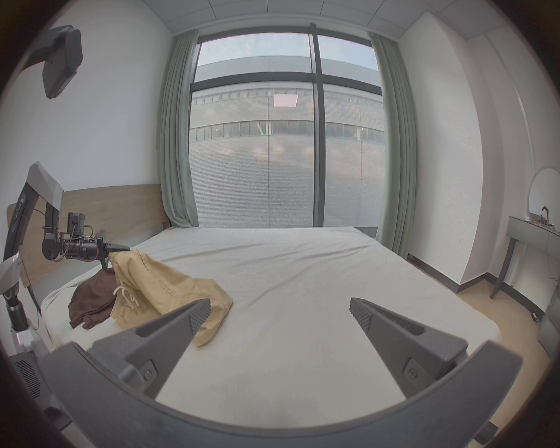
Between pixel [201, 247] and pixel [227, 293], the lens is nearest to pixel [227, 293].
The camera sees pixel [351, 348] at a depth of 1 ft.
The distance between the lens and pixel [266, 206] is 5 ft.
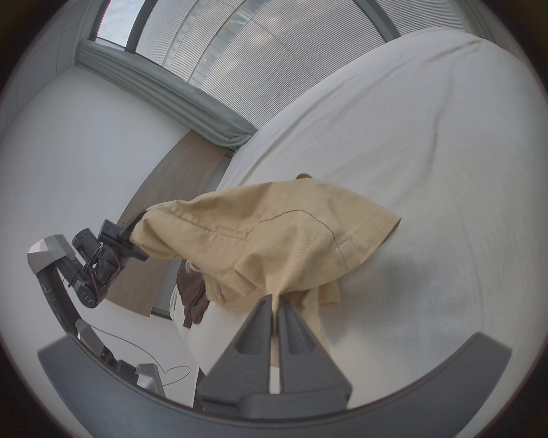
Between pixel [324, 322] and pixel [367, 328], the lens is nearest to pixel [367, 328].
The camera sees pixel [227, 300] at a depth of 1 ft.
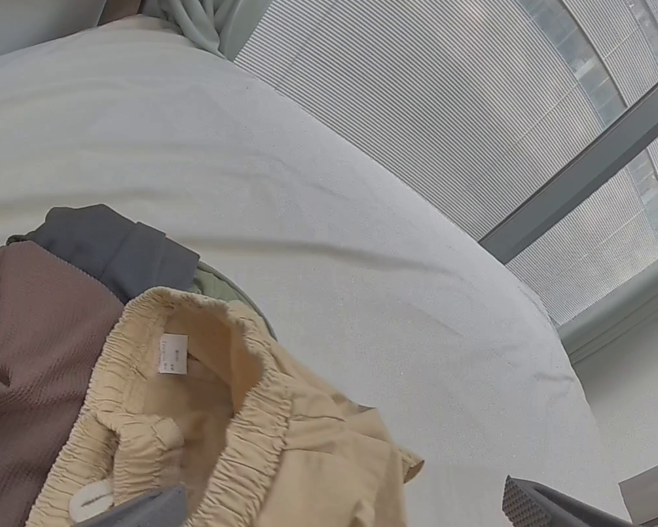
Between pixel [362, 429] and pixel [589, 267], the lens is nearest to pixel [362, 429].
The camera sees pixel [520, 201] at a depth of 5 ft.
